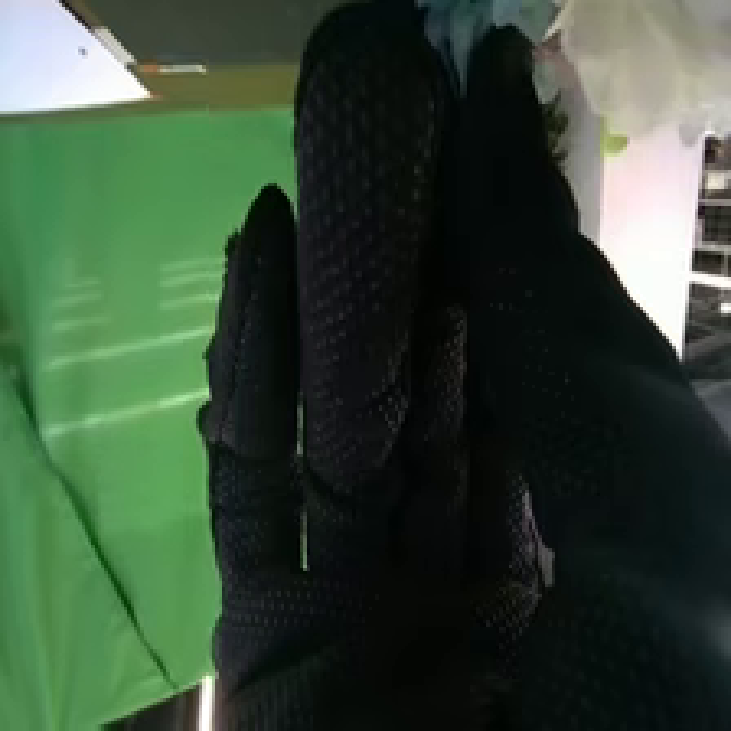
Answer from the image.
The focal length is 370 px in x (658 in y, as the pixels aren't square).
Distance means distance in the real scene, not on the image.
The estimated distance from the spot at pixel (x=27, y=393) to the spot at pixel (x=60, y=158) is 0.38 m.
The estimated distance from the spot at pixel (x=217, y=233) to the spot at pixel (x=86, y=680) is 0.93 m.
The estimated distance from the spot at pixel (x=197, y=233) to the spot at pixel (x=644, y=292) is 2.85 m.
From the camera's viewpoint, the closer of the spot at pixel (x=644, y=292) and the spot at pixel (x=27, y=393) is the spot at pixel (x=27, y=393).
